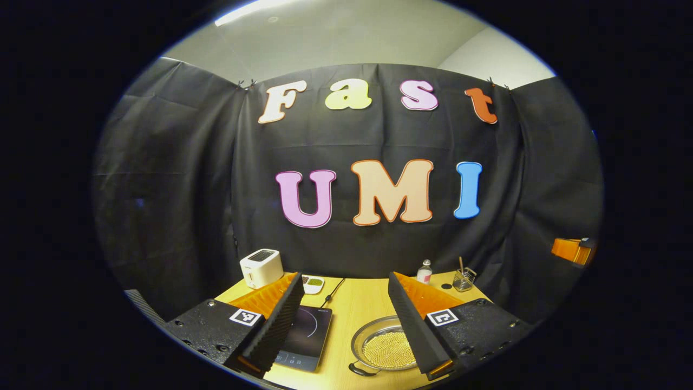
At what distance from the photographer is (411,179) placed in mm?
665

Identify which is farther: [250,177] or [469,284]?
[250,177]

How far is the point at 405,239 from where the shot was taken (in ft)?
2.30

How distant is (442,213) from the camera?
66.5cm

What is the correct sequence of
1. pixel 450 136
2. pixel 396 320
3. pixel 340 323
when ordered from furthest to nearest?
pixel 450 136
pixel 340 323
pixel 396 320

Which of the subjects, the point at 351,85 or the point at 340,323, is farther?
the point at 351,85

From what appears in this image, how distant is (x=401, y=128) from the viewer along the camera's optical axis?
0.66 metres

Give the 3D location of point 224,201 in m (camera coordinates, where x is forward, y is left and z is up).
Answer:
(0.810, 0.699, -0.023)

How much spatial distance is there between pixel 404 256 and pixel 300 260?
0.49 meters

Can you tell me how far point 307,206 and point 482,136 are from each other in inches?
36.58

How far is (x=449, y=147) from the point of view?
634 millimetres

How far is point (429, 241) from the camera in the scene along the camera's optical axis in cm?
68.8

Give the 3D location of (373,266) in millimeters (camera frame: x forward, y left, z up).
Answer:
(736, -121, -355)

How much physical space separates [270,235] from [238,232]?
228 mm

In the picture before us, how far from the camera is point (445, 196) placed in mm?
655

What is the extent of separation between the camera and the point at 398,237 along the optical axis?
706 millimetres

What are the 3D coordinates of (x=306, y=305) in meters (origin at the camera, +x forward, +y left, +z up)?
(0.537, 0.158, -0.468)

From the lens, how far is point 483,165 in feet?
2.01

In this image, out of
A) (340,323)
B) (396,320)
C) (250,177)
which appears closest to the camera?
(396,320)

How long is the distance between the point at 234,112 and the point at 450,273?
62.98 inches

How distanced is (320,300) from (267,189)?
628 mm

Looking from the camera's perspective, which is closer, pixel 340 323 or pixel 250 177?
pixel 340 323

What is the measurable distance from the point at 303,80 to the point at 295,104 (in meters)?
0.20
